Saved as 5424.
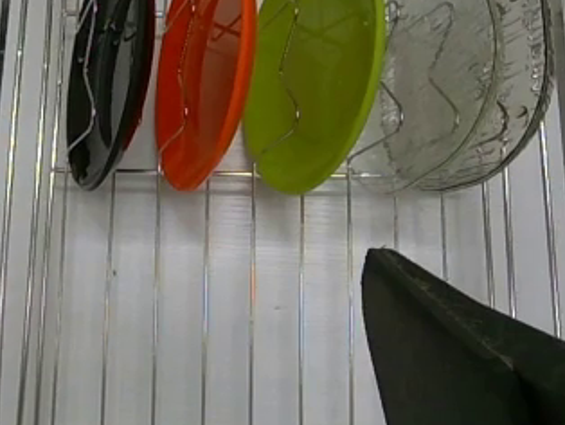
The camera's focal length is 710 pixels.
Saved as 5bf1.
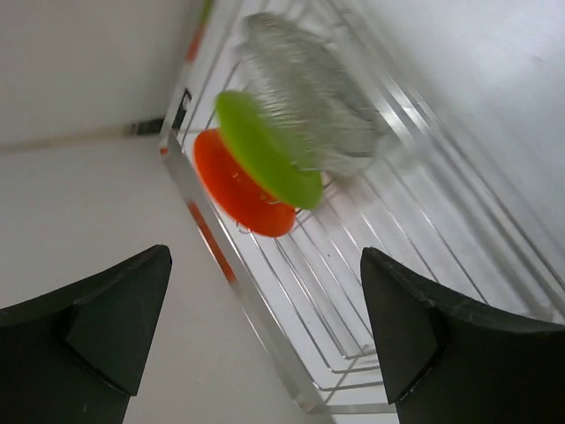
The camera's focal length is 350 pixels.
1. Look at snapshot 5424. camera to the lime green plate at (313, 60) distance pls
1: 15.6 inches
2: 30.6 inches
1
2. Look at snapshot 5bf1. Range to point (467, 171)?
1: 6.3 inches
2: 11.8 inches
2
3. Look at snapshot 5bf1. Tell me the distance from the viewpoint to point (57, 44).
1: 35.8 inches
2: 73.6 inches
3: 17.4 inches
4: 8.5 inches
3
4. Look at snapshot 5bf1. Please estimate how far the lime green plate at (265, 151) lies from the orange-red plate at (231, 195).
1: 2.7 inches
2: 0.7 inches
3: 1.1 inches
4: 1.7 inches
1
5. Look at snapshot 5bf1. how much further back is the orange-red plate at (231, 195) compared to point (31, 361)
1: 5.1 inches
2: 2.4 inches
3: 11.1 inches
3
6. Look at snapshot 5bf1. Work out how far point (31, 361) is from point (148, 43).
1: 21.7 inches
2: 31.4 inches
1
